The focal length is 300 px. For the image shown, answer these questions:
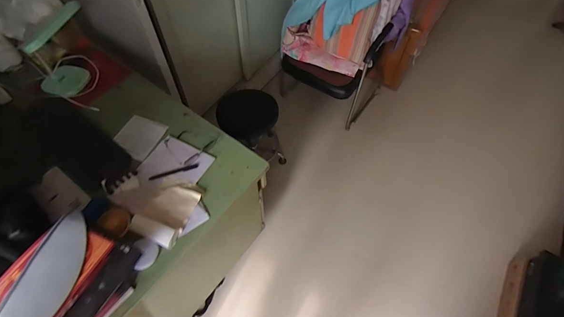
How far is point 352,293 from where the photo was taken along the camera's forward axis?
1.408 meters

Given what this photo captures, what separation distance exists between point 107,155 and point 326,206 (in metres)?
1.116

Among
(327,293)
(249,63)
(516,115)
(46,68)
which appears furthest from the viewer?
(516,115)

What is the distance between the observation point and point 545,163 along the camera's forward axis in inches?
72.20

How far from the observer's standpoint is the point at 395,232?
156.8 cm

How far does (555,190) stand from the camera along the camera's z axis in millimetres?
1720

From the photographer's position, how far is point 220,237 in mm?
998

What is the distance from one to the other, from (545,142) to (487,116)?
37.4 centimetres

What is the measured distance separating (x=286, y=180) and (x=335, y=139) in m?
0.397

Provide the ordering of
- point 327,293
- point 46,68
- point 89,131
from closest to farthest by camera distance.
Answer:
1. point 46,68
2. point 89,131
3. point 327,293

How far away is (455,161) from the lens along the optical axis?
1843mm

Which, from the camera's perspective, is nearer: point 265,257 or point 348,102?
point 265,257

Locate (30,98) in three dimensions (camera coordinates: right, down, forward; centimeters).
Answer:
(-85.6, -20.6, 102.9)

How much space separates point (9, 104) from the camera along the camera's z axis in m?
1.002

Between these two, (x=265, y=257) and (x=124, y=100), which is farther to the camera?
(x=265, y=257)

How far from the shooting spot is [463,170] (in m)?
1.810

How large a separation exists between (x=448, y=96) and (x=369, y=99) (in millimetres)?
708

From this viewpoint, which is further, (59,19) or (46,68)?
(46,68)

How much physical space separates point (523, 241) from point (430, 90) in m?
1.201

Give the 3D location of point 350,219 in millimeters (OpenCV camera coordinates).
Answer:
(372, 329, 1634)

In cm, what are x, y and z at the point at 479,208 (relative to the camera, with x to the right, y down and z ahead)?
(108.0, 27.0, 164.5)

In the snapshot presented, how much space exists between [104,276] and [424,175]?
164.9 cm

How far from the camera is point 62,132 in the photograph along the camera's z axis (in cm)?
116.5
